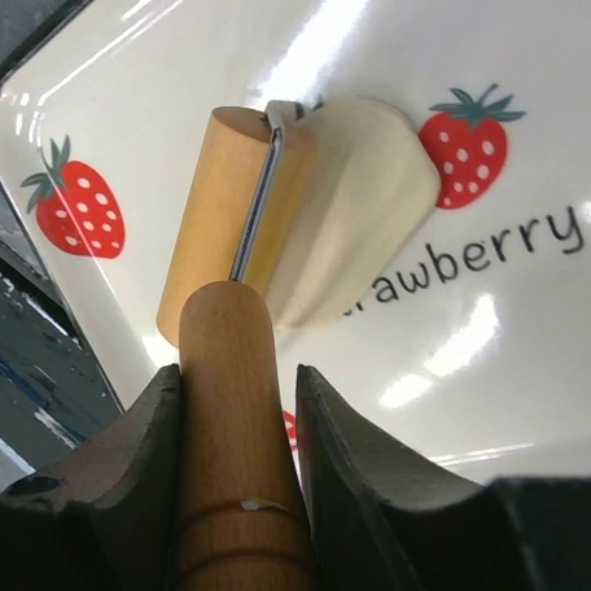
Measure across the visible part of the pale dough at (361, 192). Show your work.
Physical size ≈ 8.6 cm
Edges: (338, 316), (379, 101)
Size in the image = √((379 − 338)² + (316 − 101)²) = 219 px
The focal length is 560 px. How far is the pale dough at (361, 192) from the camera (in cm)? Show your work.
Distance from the camera = focal length × physical size ÷ size in the image = 560 × 8.6 ÷ 219 = 22.0 cm
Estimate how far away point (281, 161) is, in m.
0.190
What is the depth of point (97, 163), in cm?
26.7
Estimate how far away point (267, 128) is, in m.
0.194
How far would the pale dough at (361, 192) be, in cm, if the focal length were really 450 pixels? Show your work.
Distance from the camera = focal length × physical size ÷ size in the image = 450 × 8.6 ÷ 219 = 17.7 cm
